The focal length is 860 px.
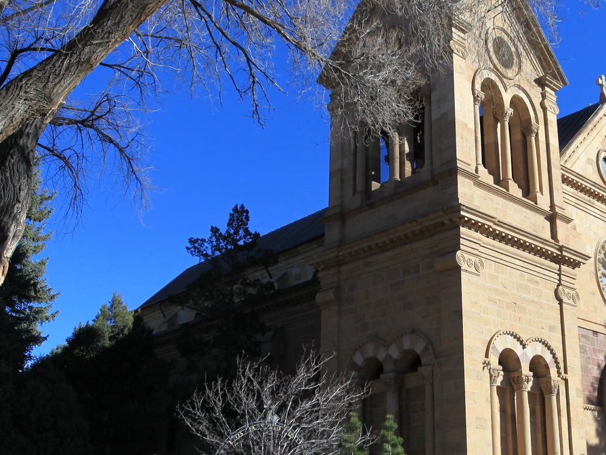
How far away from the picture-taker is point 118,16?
25.9 feet

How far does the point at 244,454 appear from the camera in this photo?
19.1 meters

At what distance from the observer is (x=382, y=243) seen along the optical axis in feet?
61.6

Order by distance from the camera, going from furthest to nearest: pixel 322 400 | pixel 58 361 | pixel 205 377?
pixel 58 361, pixel 205 377, pixel 322 400

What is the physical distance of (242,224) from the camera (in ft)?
85.8

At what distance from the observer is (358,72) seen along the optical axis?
10.5 meters

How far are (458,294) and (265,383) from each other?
593 centimetres

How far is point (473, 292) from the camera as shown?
673 inches

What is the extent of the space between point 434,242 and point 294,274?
370 inches

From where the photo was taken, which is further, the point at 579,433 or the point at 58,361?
the point at 58,361

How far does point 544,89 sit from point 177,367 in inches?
563

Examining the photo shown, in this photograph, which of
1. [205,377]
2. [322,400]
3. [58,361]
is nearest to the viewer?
[322,400]

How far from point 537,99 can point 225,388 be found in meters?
10.7

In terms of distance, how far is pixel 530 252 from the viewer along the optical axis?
61.5 feet

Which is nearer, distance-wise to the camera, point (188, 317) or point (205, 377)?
point (205, 377)

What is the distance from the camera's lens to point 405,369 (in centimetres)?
1794

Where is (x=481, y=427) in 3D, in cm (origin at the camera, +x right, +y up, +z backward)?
(349, -387, -1608)

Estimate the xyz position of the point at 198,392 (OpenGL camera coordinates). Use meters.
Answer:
(-2.64, -4.39, -23.06)

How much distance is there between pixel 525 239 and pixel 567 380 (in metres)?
3.28

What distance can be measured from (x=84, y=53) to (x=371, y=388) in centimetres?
1185

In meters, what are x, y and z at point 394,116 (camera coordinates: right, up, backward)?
(1.29, 1.50, -11.65)

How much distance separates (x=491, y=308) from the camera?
17.3m
